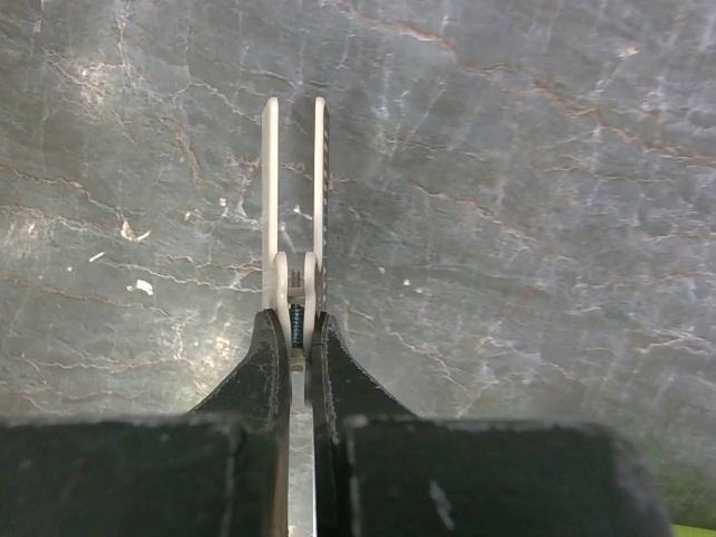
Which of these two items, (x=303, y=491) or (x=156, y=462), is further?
(x=303, y=491)

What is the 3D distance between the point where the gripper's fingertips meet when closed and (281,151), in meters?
0.08

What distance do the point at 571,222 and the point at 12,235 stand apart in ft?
0.80

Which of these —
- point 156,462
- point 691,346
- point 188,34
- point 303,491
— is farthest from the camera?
point 691,346

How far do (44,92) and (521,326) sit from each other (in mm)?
233

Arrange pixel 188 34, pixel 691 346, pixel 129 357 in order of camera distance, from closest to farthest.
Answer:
pixel 188 34, pixel 129 357, pixel 691 346

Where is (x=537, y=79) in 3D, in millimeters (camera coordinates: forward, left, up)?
(208, -74, 79)

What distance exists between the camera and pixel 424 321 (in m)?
0.23

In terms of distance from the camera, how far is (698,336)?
0.876 feet

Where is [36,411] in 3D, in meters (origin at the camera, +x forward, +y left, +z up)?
(0.211, 0.151, -0.067)

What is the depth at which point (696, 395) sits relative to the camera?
0.918 feet

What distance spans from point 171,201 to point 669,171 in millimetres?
223

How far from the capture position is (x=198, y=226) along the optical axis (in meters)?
0.20

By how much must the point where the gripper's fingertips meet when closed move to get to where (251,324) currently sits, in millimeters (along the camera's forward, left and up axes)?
(70, 32, -8)

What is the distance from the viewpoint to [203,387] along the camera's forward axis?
223 mm

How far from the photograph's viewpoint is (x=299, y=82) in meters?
0.19

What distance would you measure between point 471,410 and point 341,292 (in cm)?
9.7

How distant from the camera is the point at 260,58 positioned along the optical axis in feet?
0.60

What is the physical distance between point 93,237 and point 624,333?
25.9 centimetres

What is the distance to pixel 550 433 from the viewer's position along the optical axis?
3.5cm

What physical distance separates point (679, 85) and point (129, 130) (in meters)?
0.23

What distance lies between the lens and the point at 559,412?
0.874 feet

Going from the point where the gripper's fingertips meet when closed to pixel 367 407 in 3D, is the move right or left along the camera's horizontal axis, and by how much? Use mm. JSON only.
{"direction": "right", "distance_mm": 19}

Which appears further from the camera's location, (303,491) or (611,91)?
(611,91)

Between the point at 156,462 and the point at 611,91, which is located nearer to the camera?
the point at 156,462

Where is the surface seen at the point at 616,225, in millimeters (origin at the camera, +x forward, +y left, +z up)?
(237, -120, 20)

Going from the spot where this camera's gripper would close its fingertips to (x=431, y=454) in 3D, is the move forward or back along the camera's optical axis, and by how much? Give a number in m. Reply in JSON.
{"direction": "back", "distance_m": 0.115}
